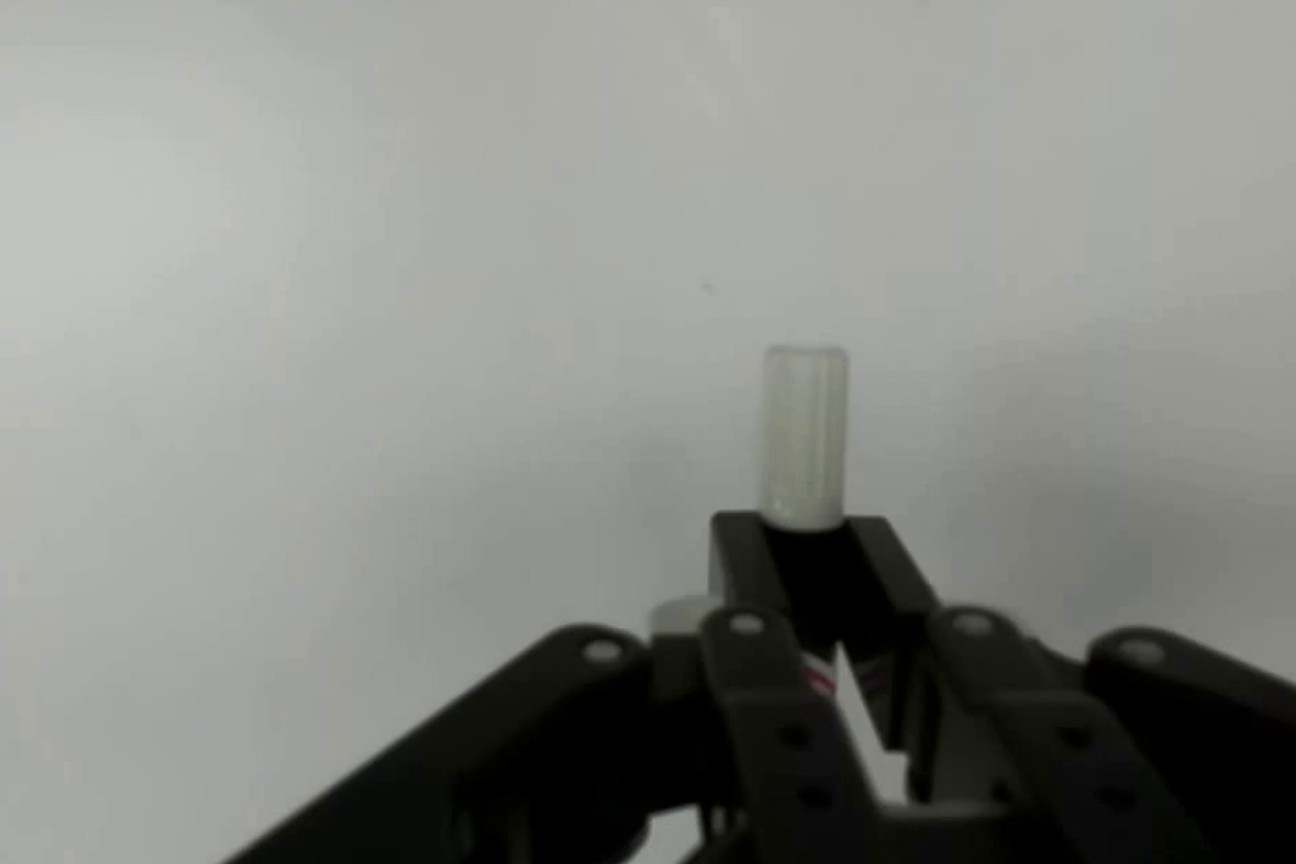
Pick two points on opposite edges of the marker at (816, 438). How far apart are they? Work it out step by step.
Physical size ≈ 1.5 cm
Edge pixels: (761, 437), (847, 440)
Apparent size = √((847 - 761)² + (440 - 437)²) = 86 px
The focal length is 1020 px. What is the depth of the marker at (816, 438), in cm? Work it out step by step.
Depth = focal length × physical size / apparent size = 1020 × 1.5 / 86 = 17.8 cm
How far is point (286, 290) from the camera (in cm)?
27.0
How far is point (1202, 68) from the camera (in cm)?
22.7
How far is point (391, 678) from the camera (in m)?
0.293
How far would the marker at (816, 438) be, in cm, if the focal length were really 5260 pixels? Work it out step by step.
Depth = focal length × physical size / apparent size = 5260 × 1.5 / 86 = 91.7 cm
